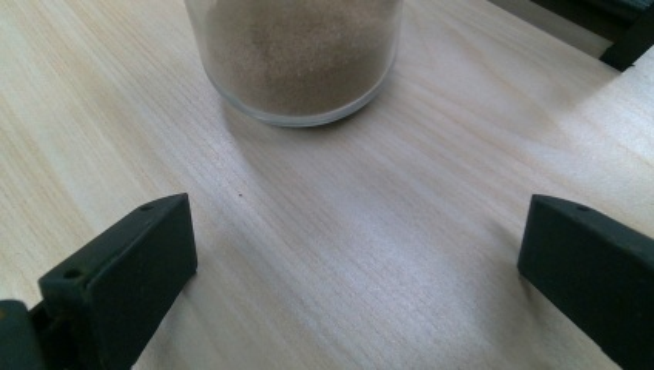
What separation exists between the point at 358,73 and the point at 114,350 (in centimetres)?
11.7

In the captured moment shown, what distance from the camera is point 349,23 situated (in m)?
0.115

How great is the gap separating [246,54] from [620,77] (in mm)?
194

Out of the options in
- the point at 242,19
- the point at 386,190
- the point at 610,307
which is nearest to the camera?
the point at 610,307

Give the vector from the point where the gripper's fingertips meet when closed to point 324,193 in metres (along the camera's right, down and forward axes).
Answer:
(-0.010, -0.003, 0.035)

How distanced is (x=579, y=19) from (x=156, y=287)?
241mm

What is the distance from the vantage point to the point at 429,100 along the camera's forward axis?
17.0 centimetres

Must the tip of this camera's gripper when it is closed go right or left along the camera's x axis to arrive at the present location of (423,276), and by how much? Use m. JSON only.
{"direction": "right", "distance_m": 0.029}

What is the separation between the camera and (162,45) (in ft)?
0.613

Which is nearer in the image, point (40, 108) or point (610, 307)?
point (610, 307)

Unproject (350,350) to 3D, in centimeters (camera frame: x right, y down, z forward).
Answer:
(0.9, 6.0, 12.1)

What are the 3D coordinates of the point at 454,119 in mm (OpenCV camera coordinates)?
(63, -32, 165)

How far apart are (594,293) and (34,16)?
0.288 m

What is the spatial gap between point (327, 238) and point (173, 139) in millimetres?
88

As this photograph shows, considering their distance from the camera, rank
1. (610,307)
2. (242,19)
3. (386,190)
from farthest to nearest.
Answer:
(386,190)
(242,19)
(610,307)

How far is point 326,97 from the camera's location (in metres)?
0.138

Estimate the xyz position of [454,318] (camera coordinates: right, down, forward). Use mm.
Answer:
(48, 50, 125)

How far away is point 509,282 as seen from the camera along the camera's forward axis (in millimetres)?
131

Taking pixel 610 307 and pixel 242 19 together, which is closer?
pixel 610 307

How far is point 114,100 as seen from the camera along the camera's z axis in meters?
0.169

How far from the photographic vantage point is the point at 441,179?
0.151m

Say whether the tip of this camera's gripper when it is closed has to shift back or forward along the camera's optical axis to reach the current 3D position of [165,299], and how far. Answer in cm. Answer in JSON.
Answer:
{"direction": "back", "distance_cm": 3.0}

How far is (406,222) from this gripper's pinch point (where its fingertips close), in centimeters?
4.0

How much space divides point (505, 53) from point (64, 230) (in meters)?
0.233

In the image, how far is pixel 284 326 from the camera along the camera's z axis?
0.124m

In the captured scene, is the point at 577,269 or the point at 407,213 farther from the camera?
the point at 407,213

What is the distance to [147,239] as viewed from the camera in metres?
0.074
